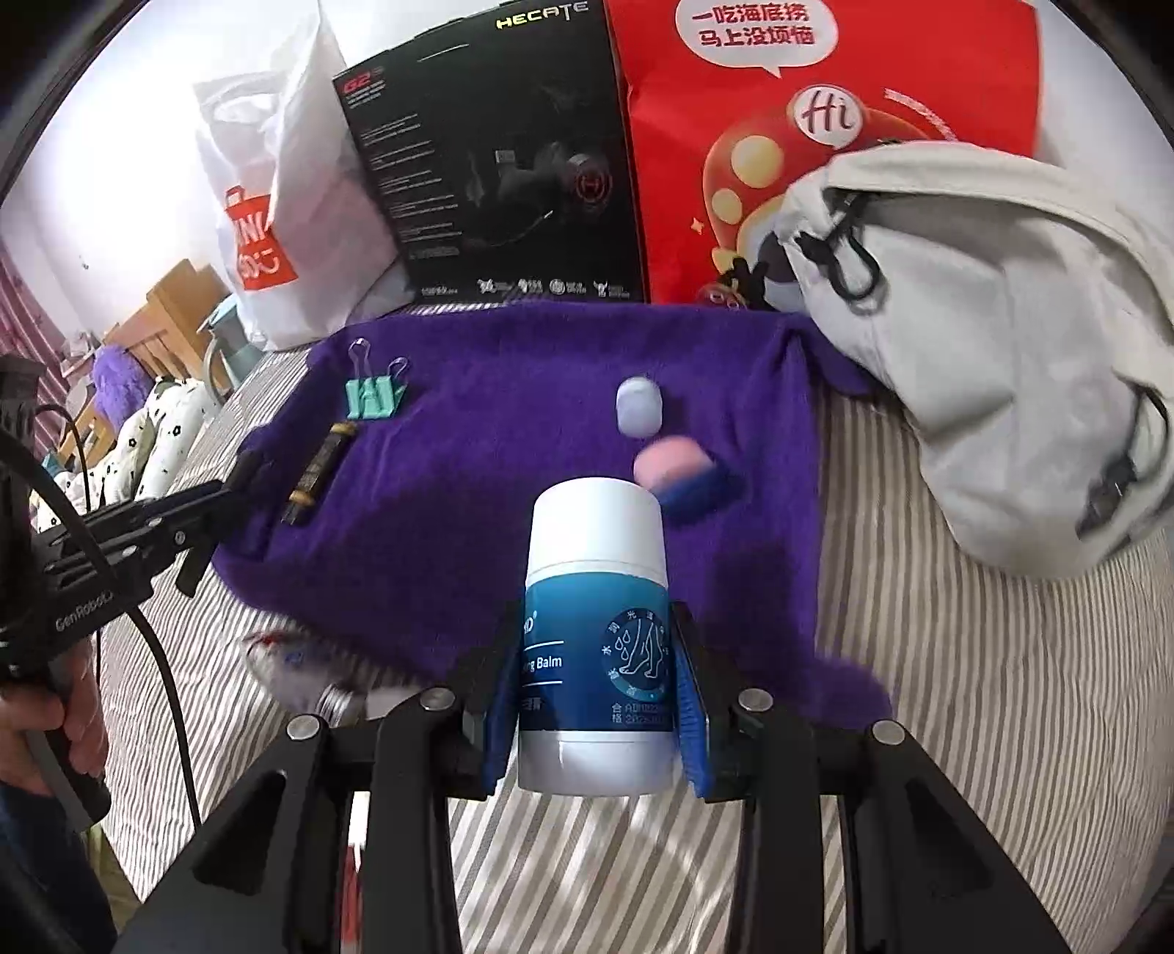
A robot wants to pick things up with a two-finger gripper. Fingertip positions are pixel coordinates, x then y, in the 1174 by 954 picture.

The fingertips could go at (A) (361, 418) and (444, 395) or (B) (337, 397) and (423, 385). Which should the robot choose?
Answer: B

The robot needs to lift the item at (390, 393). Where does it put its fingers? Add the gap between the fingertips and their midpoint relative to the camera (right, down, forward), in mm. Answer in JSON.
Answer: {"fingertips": [[338, 403], [415, 390]], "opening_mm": 69, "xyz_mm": [-151, -70, 275]}

